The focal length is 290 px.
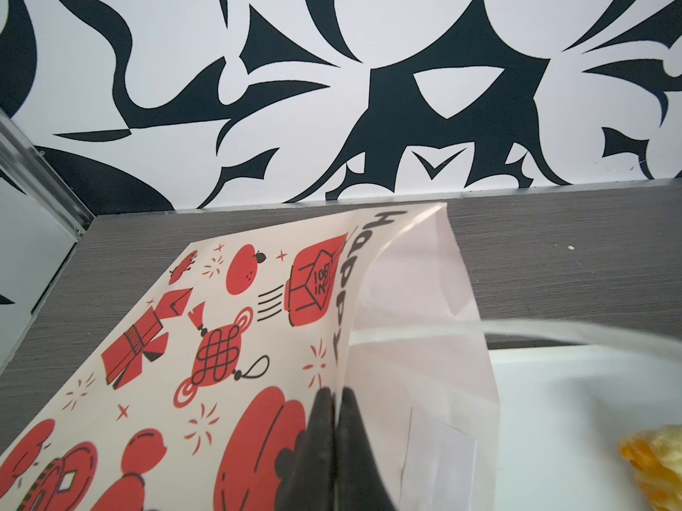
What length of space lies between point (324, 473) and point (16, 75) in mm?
517

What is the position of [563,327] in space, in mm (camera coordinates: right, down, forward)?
(255, 77, 342)

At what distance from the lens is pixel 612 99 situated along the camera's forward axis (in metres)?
0.409

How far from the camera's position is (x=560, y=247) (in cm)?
41.0

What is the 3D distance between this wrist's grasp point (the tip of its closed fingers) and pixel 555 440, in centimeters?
29.0

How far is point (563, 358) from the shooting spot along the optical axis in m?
0.317

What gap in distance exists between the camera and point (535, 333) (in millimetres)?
337

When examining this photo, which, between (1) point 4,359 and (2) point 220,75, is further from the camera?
(1) point 4,359

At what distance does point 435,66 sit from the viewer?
1.171 feet

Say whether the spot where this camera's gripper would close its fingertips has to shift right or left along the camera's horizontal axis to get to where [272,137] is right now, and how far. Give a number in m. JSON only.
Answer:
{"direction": "left", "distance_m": 0.095}

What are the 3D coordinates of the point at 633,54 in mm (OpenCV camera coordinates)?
(376, -242, 369)

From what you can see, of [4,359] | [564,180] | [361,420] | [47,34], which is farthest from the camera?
[564,180]

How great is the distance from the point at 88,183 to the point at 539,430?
65.6 cm

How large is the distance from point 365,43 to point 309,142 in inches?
5.41

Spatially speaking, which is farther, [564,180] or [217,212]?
[564,180]

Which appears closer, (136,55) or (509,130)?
(136,55)

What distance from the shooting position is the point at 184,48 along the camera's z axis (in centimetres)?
31.5

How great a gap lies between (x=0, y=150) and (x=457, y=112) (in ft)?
2.024

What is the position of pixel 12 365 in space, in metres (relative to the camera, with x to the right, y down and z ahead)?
(-0.367, 0.115, 0.310)

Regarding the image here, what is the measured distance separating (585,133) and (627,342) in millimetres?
296

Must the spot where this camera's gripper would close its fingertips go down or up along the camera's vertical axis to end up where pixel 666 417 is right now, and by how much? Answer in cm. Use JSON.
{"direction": "down", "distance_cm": 9.6}

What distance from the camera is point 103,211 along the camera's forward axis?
472 millimetres

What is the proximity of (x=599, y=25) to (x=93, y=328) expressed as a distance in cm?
69.6

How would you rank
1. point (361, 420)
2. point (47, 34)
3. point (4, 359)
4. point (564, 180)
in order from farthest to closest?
point (564, 180) > point (4, 359) > point (47, 34) > point (361, 420)

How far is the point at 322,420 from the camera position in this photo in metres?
0.079

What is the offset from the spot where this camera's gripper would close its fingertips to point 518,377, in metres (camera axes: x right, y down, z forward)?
(0.186, 0.070, 0.210)

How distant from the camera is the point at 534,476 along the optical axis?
260 millimetres
